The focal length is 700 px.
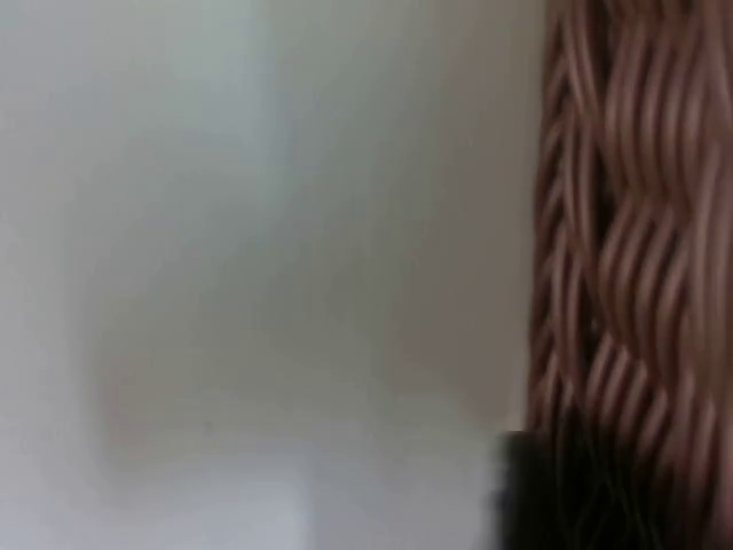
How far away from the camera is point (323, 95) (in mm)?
109

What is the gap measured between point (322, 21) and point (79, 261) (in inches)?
1.98

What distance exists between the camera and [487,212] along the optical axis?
12.9cm

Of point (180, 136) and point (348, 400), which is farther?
point (348, 400)

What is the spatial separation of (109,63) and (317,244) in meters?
0.041

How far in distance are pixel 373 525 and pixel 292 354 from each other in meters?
0.039

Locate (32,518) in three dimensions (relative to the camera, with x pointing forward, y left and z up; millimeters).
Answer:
(106, 50, -34)

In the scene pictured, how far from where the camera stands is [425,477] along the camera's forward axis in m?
0.137

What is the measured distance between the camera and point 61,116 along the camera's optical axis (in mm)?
95

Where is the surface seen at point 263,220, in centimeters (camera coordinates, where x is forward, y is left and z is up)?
(11.2, 1.7, 1.1)

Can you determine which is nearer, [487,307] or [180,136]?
[180,136]

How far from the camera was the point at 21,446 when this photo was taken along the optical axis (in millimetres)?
103

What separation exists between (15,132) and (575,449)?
9.8cm

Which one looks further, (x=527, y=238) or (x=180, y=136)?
(x=527, y=238)

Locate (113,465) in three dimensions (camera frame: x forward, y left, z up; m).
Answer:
(0.112, 0.040, -0.028)

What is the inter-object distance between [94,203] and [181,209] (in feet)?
0.040

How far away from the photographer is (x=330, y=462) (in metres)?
0.128

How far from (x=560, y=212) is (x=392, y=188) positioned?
3.0 centimetres

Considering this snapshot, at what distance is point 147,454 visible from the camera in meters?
0.113

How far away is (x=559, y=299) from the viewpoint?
0.124 m

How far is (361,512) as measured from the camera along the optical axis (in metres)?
0.132
